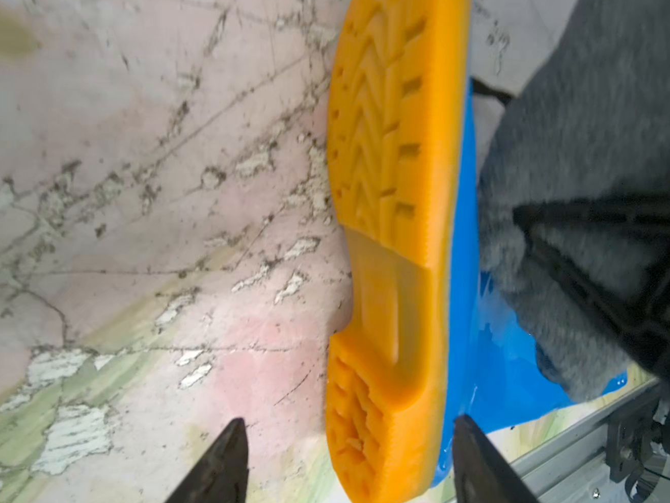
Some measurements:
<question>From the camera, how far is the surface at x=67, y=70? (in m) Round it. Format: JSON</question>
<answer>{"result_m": 0.13}</answer>
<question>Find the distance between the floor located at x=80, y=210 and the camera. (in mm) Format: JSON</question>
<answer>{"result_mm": 135}</answer>
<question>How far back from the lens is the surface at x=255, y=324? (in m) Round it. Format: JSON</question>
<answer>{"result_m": 0.17}</answer>
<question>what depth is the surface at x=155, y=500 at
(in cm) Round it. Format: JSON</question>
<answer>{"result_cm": 16}</answer>
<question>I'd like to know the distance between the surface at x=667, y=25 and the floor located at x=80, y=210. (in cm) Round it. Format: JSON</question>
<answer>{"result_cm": 21}</answer>
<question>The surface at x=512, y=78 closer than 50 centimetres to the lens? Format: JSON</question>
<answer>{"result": true}</answer>
